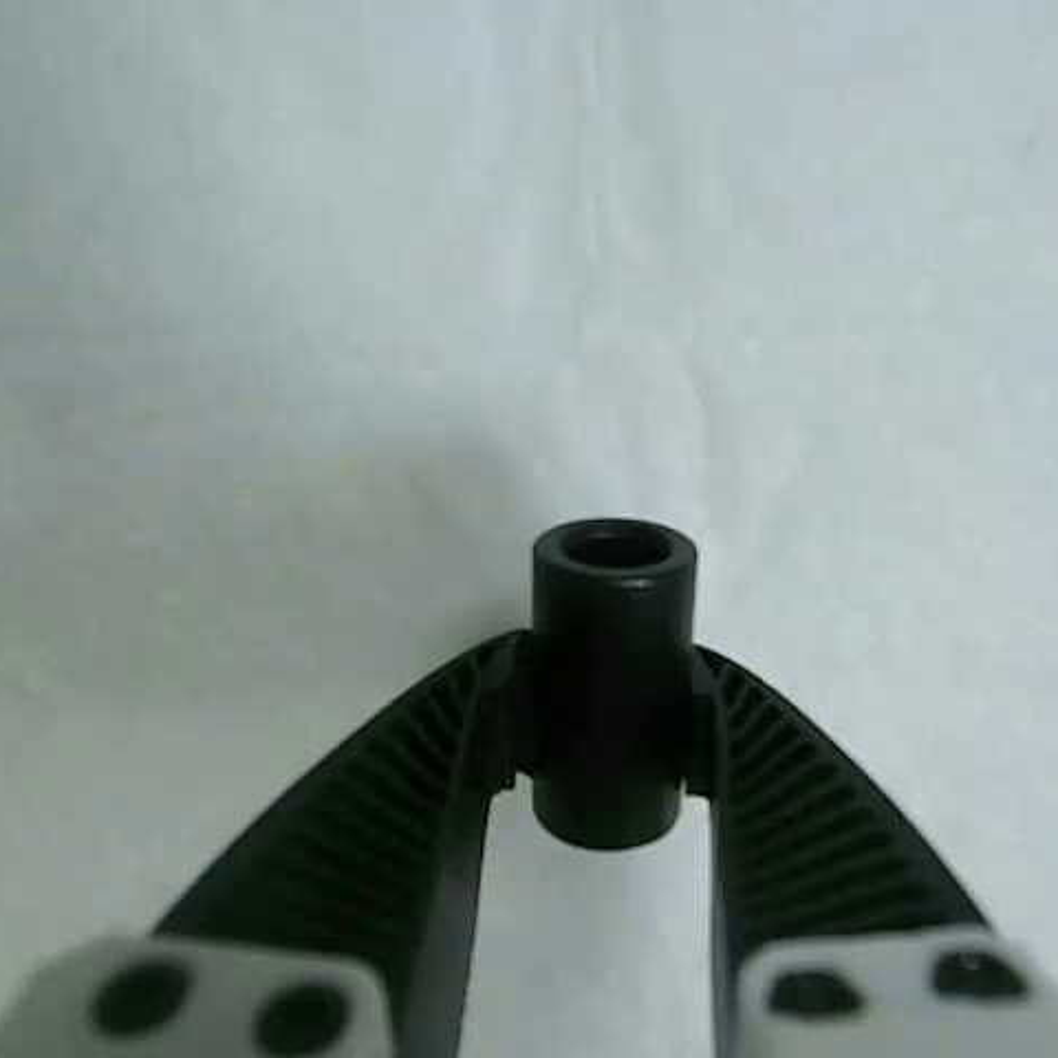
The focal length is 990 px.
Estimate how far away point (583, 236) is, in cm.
14.4
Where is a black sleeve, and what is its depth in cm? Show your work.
Pixel: (616, 638)
Edge pixels: (617, 519), (617, 849)
Size in pixels = 849 - 519 = 330 px
Real size ≈ 4.4 cm
Distance = focal length × real size / size in pixels = 990 × 4.4 / 330 = 13.2 cm
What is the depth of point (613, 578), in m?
0.119
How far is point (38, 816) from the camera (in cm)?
15.3
